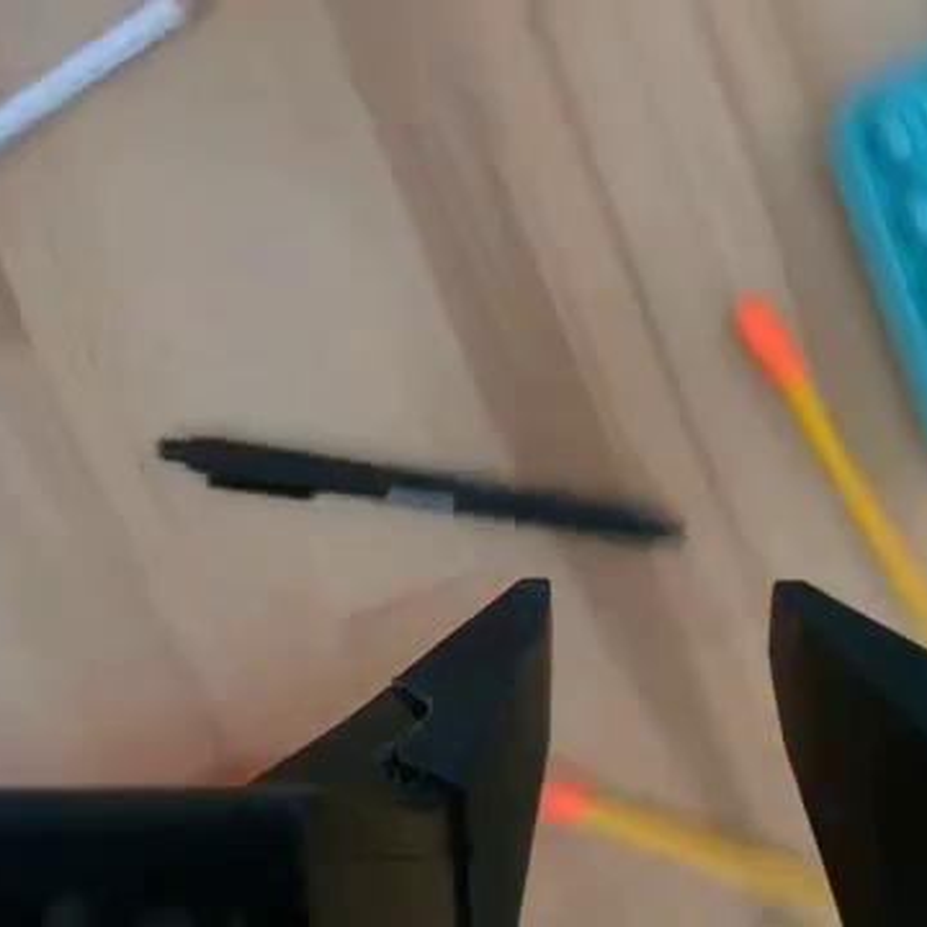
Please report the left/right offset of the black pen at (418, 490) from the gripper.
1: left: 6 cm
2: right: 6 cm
1
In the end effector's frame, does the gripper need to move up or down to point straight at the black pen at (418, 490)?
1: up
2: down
2
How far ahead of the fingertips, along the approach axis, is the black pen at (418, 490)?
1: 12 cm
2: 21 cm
1
